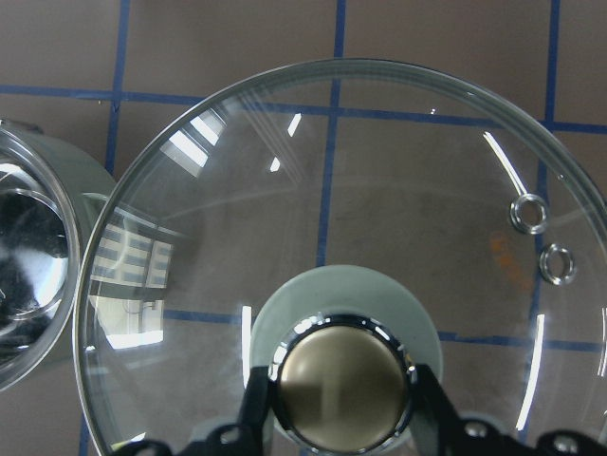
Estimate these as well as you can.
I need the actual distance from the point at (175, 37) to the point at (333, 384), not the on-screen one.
roughly 0.460 m

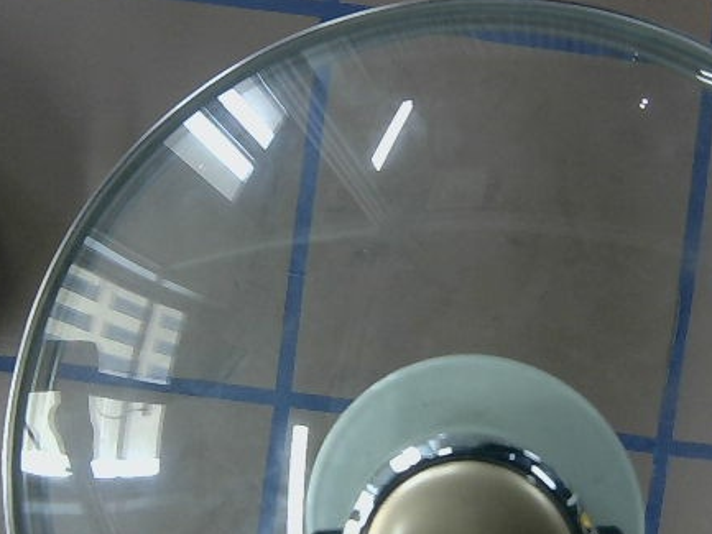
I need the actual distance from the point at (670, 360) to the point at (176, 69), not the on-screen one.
roughly 0.346 m

